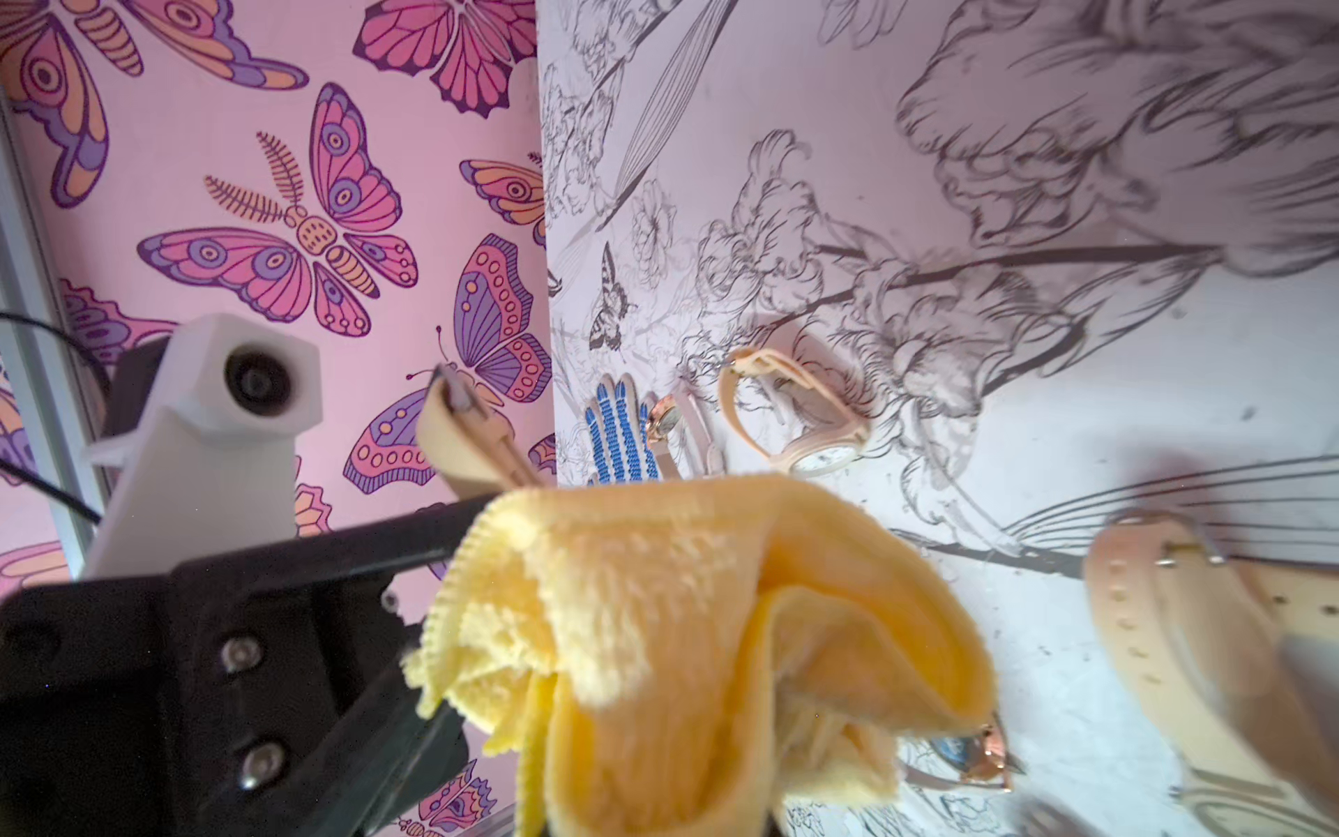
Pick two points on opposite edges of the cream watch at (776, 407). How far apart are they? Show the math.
Actual span: about 7.2 cm
Endpoints: (726, 364), (845, 465)
Span in pixels = sqrt((845 - 726)^2 + (465 - 364)^2) = 156 px
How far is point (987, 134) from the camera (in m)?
0.15
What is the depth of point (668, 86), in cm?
28.2
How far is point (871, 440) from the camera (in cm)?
19.7
